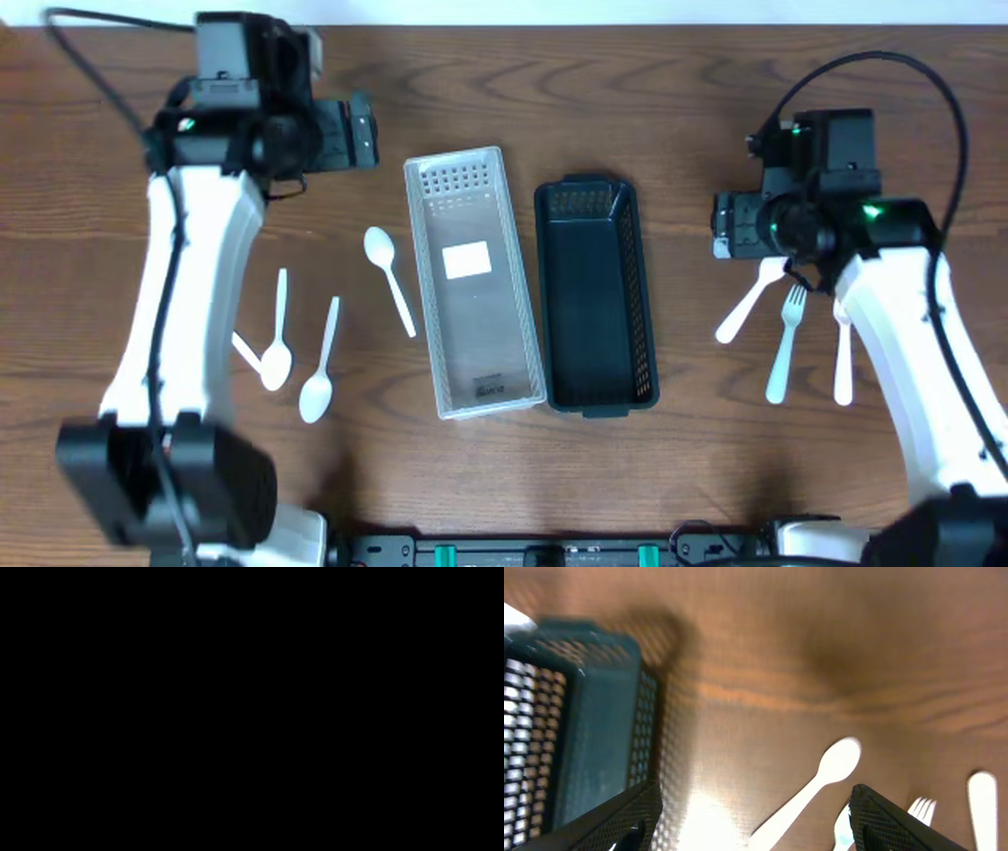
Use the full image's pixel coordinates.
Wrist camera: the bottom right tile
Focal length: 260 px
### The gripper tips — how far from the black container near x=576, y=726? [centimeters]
about 27.6 cm

